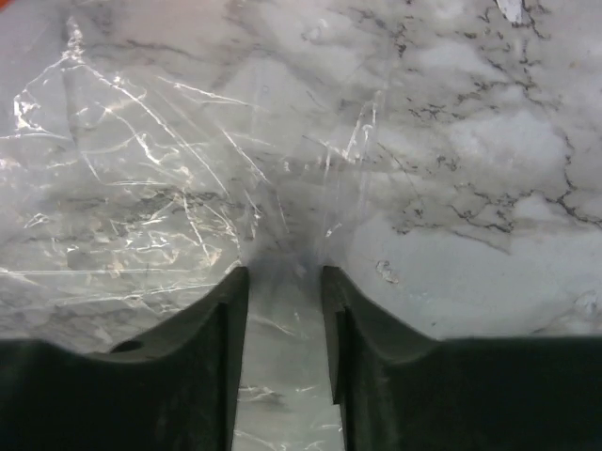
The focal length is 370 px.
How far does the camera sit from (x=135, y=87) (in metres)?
0.13

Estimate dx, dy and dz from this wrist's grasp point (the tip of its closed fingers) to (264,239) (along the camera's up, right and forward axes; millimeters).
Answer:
(13, -8, -1)

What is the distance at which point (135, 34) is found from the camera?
12.7cm

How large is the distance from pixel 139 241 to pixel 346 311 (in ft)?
0.32

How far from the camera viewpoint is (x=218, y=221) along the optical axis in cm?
14.7

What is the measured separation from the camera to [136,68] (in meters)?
0.13

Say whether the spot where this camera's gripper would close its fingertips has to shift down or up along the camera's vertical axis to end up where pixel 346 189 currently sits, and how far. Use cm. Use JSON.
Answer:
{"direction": "up", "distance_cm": 3.3}

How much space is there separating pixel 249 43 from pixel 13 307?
0.495 feet

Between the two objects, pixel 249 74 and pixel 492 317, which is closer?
pixel 249 74

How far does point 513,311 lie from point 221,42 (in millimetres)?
156

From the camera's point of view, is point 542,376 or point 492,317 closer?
point 542,376

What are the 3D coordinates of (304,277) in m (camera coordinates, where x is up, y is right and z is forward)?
(-0.021, 0.001, 0.153)

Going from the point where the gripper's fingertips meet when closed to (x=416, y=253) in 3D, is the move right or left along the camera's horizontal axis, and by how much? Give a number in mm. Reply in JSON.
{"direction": "right", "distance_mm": 52}

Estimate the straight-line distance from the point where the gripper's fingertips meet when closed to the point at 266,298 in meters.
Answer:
0.02

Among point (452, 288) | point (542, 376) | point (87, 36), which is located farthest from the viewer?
point (452, 288)

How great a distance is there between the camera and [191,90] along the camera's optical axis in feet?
0.43

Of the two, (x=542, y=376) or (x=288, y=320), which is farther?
(x=288, y=320)

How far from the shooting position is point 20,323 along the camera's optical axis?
16.3 centimetres

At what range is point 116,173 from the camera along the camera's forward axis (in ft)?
0.47

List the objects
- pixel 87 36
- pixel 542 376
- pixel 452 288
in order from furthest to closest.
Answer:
1. pixel 452 288
2. pixel 87 36
3. pixel 542 376

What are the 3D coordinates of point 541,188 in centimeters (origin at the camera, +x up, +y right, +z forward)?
(1.5, 9.1, 14.0)

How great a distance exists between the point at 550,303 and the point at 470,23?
0.12 metres

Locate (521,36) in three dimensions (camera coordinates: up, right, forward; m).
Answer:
(0.065, 0.074, 0.124)

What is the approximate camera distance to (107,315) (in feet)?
0.53

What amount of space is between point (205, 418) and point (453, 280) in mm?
112

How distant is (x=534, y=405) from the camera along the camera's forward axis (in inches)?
1.22

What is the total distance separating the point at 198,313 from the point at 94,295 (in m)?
0.09
